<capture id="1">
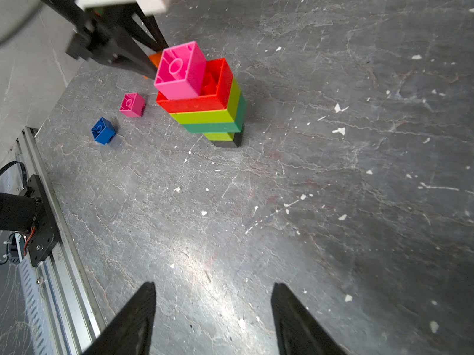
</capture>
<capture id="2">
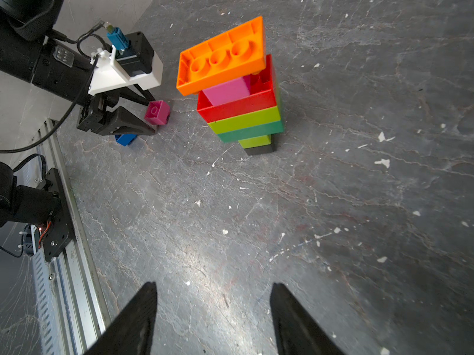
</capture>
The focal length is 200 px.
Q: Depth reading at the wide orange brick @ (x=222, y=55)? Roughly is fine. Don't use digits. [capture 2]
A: fourteen centimetres
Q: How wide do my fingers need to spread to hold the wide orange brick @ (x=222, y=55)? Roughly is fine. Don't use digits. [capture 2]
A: three centimetres
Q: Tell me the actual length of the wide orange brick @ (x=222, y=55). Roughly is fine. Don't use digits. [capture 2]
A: six centimetres
